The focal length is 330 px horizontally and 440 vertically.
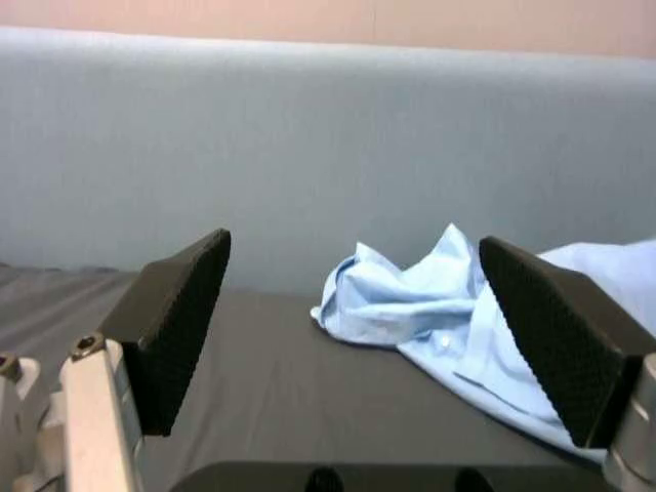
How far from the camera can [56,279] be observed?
640mm

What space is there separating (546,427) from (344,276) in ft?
0.904

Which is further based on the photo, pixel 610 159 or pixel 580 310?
pixel 610 159

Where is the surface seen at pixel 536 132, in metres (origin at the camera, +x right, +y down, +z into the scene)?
(0.386, -0.157, 0.602)

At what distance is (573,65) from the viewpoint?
58.0 centimetres

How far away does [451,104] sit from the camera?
600mm

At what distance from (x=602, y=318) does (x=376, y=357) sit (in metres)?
0.408

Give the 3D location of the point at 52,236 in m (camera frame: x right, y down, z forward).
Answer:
(-0.596, -0.019, 0.725)

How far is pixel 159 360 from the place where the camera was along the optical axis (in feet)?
0.269

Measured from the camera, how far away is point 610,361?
2.97 inches

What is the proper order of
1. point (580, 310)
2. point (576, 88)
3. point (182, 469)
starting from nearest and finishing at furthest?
1. point (580, 310)
2. point (182, 469)
3. point (576, 88)

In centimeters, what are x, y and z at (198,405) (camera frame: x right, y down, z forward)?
(-15.4, 14.4, 40.4)

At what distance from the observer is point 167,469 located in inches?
13.39

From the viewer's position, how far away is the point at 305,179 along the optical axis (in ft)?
2.150

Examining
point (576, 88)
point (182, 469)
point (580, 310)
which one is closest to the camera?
point (580, 310)

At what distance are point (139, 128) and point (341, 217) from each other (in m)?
0.416

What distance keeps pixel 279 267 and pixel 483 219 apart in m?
0.419

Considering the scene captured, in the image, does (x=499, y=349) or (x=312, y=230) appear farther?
(x=312, y=230)

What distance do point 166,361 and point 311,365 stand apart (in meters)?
0.391

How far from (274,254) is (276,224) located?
0.050m

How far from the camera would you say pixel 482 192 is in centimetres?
63.6

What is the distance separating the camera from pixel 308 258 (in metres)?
0.701
